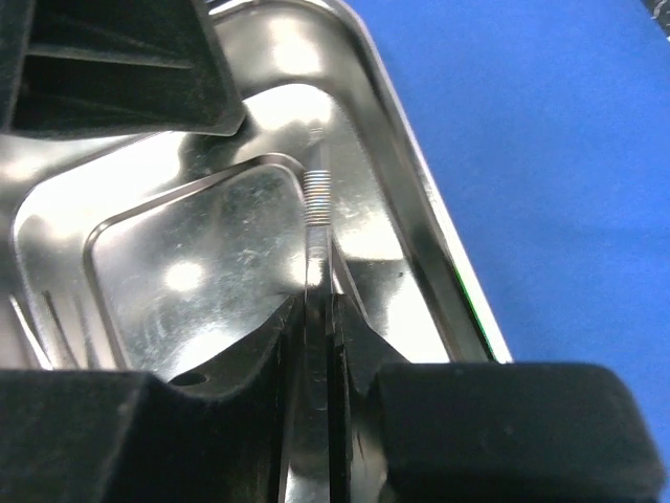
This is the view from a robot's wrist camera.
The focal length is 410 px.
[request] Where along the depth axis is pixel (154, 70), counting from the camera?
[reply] Approximately 12 cm.
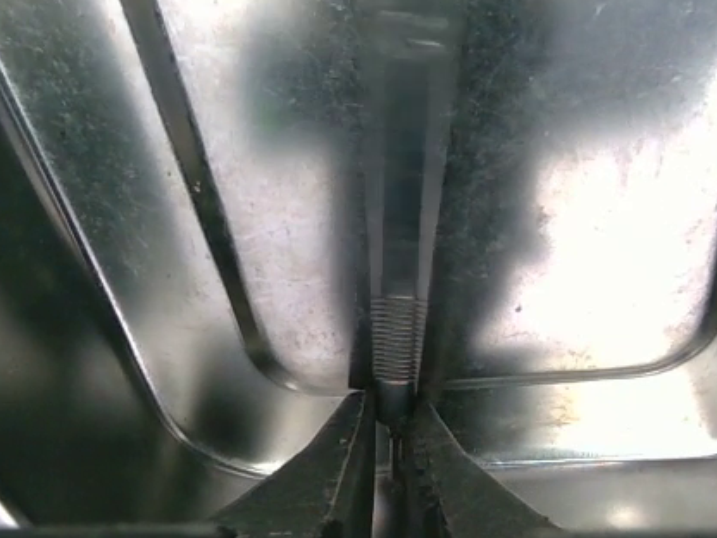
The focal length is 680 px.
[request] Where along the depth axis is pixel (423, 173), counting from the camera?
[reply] Approximately 11 cm.
